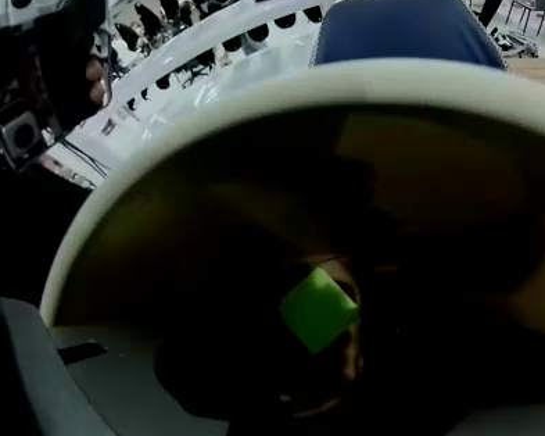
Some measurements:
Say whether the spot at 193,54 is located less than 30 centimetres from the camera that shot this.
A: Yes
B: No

B

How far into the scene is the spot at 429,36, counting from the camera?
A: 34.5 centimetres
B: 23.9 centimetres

B

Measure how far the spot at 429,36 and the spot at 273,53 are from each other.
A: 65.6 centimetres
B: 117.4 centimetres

B

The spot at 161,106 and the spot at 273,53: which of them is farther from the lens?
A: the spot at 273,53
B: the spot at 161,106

B

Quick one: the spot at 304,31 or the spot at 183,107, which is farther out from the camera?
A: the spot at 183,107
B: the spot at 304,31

A

